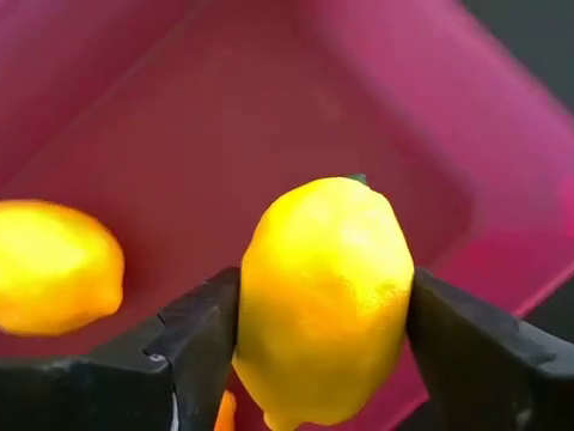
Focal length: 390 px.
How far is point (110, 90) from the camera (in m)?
0.183
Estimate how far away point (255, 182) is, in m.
0.177
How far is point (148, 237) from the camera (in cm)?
17.9
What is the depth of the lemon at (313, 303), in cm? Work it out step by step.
Physical size ≈ 4.0 cm
Edges: (240, 297), (405, 312)
Size in the image = sqrt((405 - 240)^2 + (312 - 297)^2) = 166 px
Depth = focal length * physical size / size in the image = 390 * 4.0 / 166 = 9.4 cm
